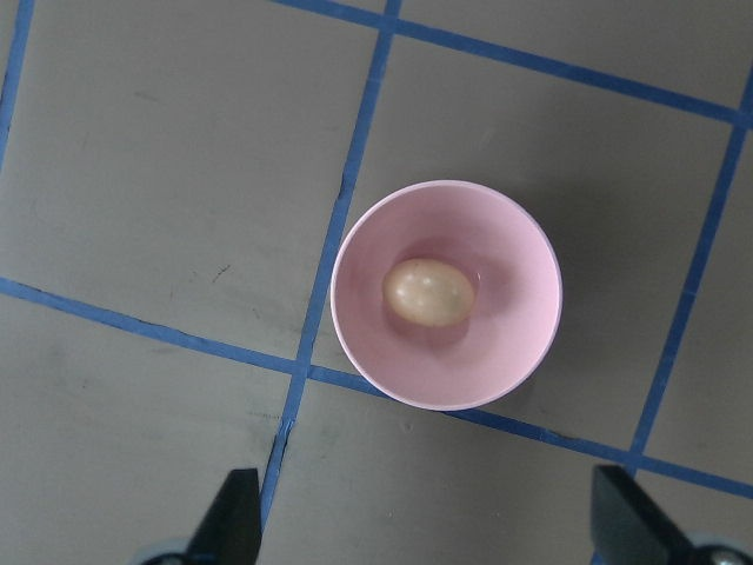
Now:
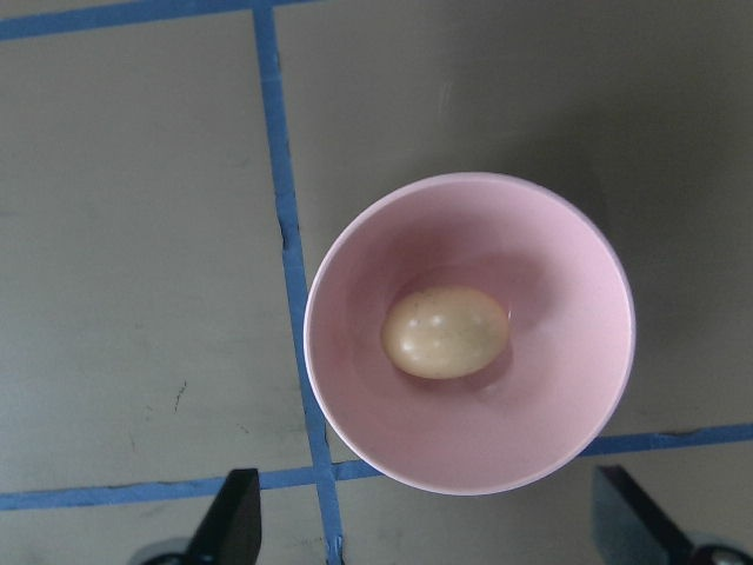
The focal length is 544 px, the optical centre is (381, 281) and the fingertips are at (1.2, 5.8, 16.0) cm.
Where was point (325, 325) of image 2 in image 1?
[350, 258]
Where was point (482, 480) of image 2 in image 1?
[417, 398]
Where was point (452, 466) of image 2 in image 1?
[399, 383]
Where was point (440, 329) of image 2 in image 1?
[427, 287]
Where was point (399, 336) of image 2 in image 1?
[397, 282]
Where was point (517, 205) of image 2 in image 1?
[510, 224]
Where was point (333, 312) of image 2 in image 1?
[359, 252]
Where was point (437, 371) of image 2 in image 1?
[414, 315]
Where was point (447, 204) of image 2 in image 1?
[464, 205]
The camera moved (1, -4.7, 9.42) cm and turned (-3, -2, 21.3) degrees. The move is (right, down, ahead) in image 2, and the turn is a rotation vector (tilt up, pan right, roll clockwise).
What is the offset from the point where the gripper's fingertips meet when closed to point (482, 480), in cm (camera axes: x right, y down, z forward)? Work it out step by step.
Same point in image 1: (417, 398)
Lens distortion: small
Without the rotation = (417, 398) rotated by (3, 2, -21.3) degrees = (470, 345)
Parallax in y = 345 − 480 = -135 px
Pixels from centre = 345 − 281 = 64 px
Depth = (focal length × move down − pixels from centre × move ahead) / parallax = (544 × (-4.7) − 64 × 9.42) / (-135) = (-2556.8 − 602.88) / (-135) = -3159.68 / (-135) = 23.4 cm
Right of the camera = (x − centre x) × depth / focal length = (482 − 381) × 23.4 / 544 = 4.3 cm
Down from the camera = (y − centre y) × depth / focal length = (480 − 281) × 23.4 / 544 = 8.6 cm
From the fingertips = (right, down, depth) − fingertips = (4.3, 8.6, 23.4) − (1.2, 5.8, 16.0) = (3.1, 2.8, 7.4) cm
Between the fingers? no
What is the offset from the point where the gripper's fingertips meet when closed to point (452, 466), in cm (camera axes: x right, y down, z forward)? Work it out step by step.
Same point in image 1: (399, 383)
Lens distortion: small
Without the rotation = (399, 383) rotated by (3, 2, -21.3) degrees = (448, 338)
Parallax in y = 338 − 466 = -128 px
Pixels from centre = 338 − 281 = 57 px
Depth = (focal length × move down − pixels from centre × move ahead) / parallax = (544 × (-4.7) − 57 × 9.42) / (-128) = (-2556.8 − 536.94) / (-128) = -3093.74 / (-128) = 24.2 cm
Right of the camera = (x − centre x) × depth / focal length = (452 − 381) × 24.2 / 544 = 3.2 cm
Down from the camera = (y − centre y) × depth / focal length = (466 − 281) × 24.2 / 544 = 8.2 cm
From the fingertips = (right, down, depth) − fingertips = (3.2, 8.2, 24.2) − (1.2, 5.8, 16.0) = (2.0, 2.4, 8.2) cm
Between the fingers? no
